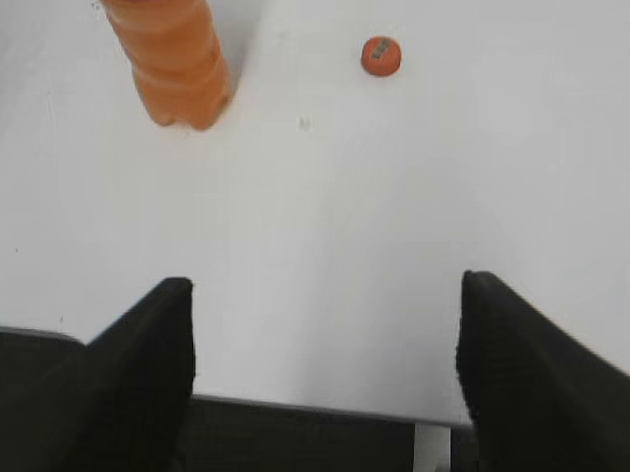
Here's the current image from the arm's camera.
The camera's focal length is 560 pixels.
What's the difference between how far the cap at (380, 56) is and how far the bottle at (172, 52) is from the camera (centimetres)? Leave out the unit.
8.1

What's the difference between how far point (118, 186) is and how far point (542, 448) is from the camera (centimetres)? Leave out the unit.
29.2

Point (144, 192) is further than point (531, 386) by how much (centimetres)? Leave out the unit.
28.7

How far do you reckon the bottle at (172, 52) is from the cap at (380, 56) (centimetres)? Leave out the unit.
15.2

Give me the range from the camera to point (545, 306). [centimetres] Leave out the unit.
33.7

Can you tell how far point (568, 140) is from the camera (centimetres)? Leave out the unit.
38.8

From this vantage point, how far off is point (372, 199) (centimetres)? Leave out the unit.
37.0

I need the actual distance from point (531, 386) to point (118, 186), not the on-screen one. [centimetres] Leave out the unit.
33.5

